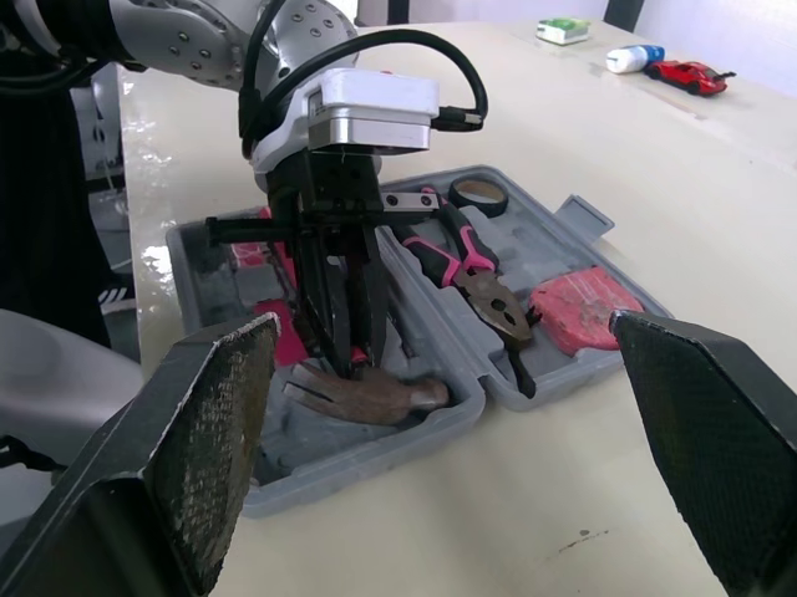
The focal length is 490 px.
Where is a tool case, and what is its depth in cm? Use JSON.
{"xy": [314, 454], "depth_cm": 20.9}
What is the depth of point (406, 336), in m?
0.260
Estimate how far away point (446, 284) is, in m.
0.287
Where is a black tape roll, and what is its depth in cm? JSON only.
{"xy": [477, 192], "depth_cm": 35.8}
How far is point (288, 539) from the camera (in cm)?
19.3
